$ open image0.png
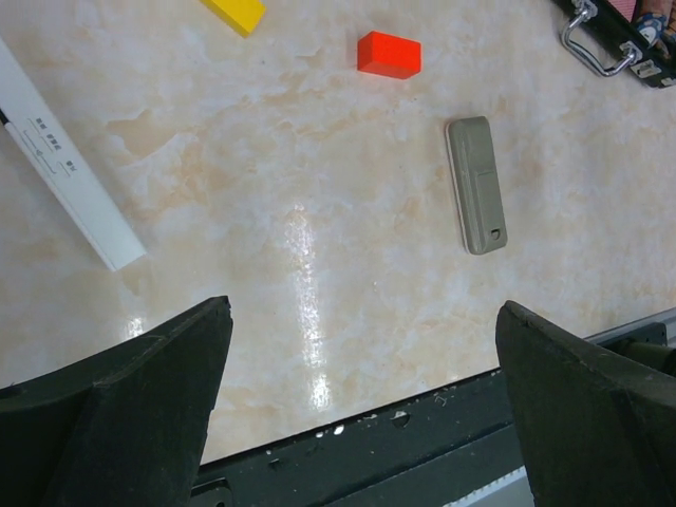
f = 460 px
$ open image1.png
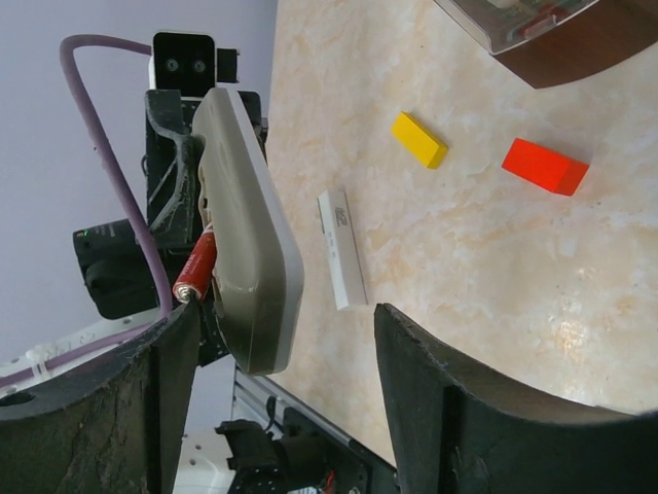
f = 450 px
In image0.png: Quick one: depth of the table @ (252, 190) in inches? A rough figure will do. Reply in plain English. 14 in, roughly.
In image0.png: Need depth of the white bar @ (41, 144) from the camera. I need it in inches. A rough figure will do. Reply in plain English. The depth is 11 in.
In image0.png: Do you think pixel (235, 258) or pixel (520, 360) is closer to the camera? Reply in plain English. Pixel (520, 360), I think.
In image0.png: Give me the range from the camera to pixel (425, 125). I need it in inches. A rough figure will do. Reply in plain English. Approximately 17 in.
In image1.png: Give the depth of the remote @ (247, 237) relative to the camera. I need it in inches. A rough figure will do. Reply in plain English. 5 in from the camera.
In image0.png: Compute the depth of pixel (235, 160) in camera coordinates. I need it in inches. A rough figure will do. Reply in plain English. I'd say 14 in.
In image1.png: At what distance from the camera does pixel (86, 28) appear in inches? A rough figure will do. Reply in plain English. It's 26 in away.
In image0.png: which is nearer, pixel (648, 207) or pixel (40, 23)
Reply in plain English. Pixel (40, 23), by the look of it.
